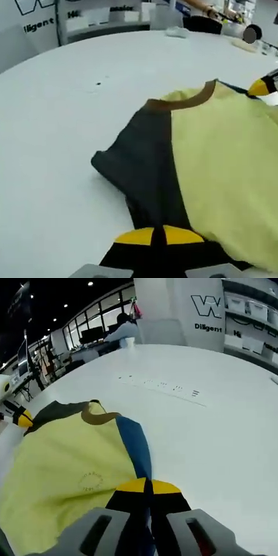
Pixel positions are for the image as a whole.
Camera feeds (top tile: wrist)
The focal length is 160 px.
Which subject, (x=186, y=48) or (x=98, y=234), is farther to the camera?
(x=186, y=48)

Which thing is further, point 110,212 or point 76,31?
point 76,31

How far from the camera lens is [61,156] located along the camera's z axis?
193 millimetres

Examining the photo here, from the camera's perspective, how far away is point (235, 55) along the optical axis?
1.971 ft

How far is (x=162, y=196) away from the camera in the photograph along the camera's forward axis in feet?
0.420

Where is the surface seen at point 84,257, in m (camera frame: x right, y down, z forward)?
(-0.053, 0.105, 0.113)

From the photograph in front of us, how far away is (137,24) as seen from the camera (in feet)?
5.795

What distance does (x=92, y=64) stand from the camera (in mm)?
411

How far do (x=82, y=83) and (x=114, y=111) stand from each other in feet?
0.446

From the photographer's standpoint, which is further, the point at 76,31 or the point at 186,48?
the point at 76,31

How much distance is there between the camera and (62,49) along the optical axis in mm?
612

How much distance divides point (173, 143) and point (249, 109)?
0.165 meters

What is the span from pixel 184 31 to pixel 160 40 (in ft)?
0.745

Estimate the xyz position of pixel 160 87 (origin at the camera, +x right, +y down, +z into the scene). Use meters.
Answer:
(0.041, -0.101, 0.308)

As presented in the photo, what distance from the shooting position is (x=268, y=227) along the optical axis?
0.095m

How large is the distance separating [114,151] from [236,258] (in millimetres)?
154

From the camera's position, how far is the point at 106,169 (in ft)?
0.478
